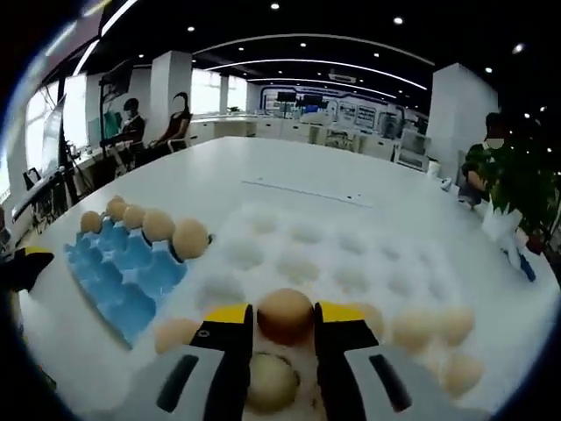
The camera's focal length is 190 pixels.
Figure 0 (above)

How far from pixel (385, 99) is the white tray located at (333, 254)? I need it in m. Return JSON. {"value_m": 7.30}
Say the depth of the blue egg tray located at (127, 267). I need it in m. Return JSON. {"value_m": 0.14}
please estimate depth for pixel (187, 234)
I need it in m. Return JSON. {"value_m": 0.17}
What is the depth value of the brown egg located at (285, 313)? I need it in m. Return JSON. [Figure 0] {"value_m": 0.10}
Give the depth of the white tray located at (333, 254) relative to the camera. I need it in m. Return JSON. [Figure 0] {"value_m": 0.18}
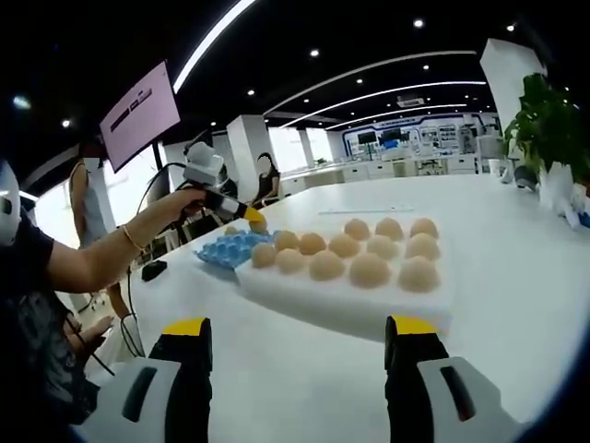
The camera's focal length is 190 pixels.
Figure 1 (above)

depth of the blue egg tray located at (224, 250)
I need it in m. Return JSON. {"value_m": 0.40}
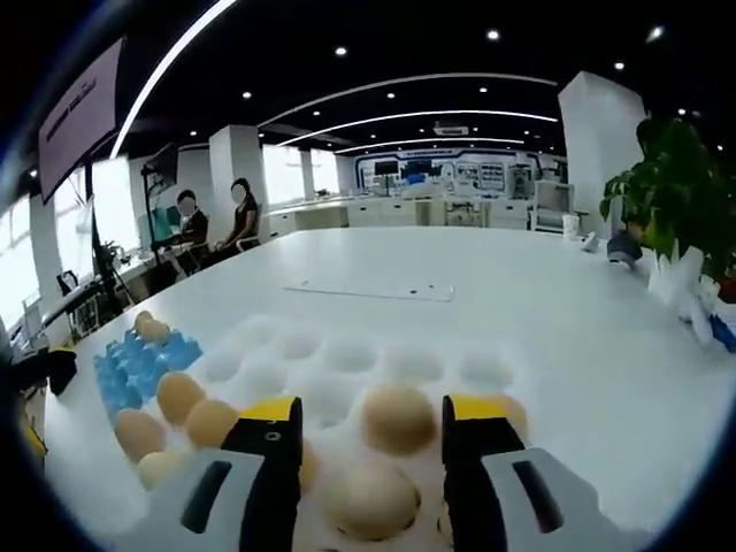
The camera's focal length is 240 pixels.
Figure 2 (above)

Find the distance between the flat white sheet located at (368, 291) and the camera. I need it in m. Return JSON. {"value_m": 0.39}
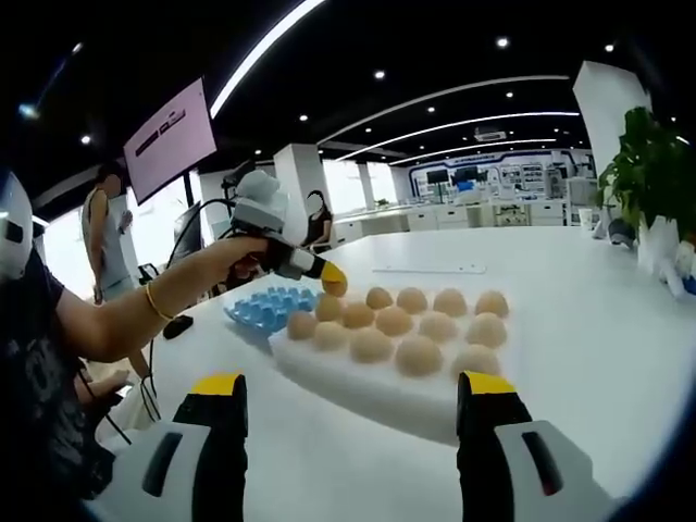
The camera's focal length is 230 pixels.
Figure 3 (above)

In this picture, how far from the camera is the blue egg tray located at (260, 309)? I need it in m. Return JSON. {"value_m": 0.40}
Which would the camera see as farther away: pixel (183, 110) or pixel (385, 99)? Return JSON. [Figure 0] {"value": "pixel (385, 99)"}
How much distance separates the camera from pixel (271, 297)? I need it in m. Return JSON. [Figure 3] {"value_m": 0.45}
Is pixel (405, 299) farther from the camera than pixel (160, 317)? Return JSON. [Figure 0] {"value": true}
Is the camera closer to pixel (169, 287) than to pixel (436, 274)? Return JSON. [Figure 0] {"value": true}
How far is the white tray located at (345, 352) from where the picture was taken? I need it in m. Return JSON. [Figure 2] {"value_m": 0.20}
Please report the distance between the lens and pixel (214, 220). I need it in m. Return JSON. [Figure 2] {"value_m": 3.93}
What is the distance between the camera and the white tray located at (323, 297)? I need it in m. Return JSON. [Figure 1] {"value_m": 0.19}
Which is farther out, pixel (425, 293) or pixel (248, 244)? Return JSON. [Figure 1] {"value": "pixel (248, 244)"}
